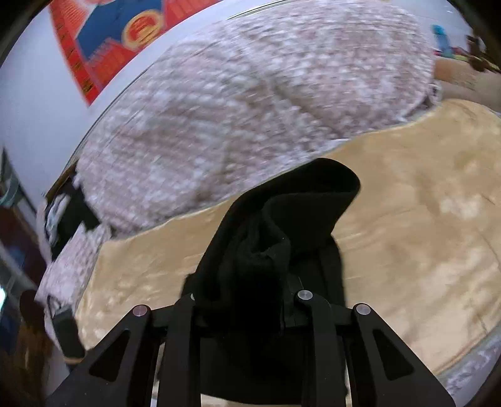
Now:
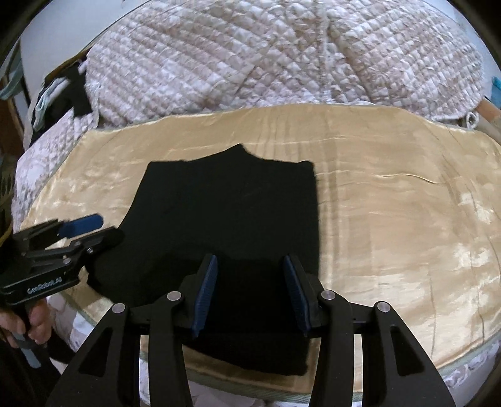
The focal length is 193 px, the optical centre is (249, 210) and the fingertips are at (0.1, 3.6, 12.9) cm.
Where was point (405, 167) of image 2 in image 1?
[379, 210]
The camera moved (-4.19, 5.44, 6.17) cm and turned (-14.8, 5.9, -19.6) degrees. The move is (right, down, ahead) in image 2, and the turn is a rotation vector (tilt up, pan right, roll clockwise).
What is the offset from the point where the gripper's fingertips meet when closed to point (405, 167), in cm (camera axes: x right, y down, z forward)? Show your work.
Match in image 1: (379, 210)
Lens distortion: too large to triangulate
Depth: about 18.8 cm
Right of the camera: about 20.5 cm
Down from the camera: about -5.6 cm
From the fingertips = (right, down, depth) - fingertips = (20.5, -5.6, 18.8) - (0.1, 3.6, 12.9) = (20.4, -9.2, 5.9) cm
If I closed now, would that point be between the fingertips? no
